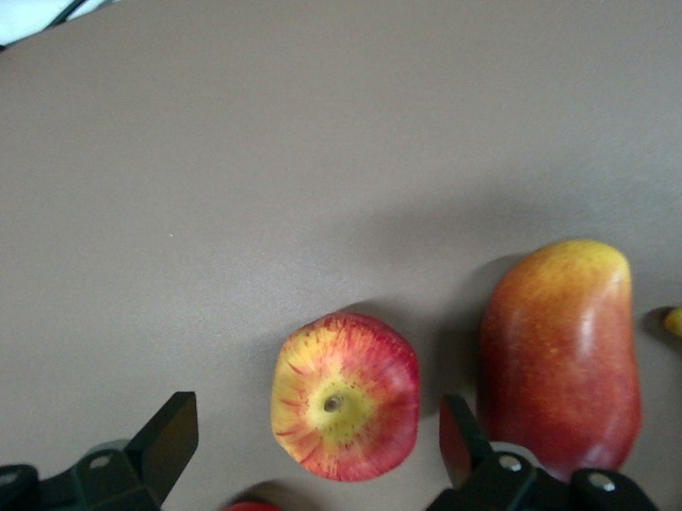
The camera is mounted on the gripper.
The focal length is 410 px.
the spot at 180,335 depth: 9 inches
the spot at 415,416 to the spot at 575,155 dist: 6 inches
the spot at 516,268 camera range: 8 inches
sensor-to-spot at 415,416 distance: 7 inches
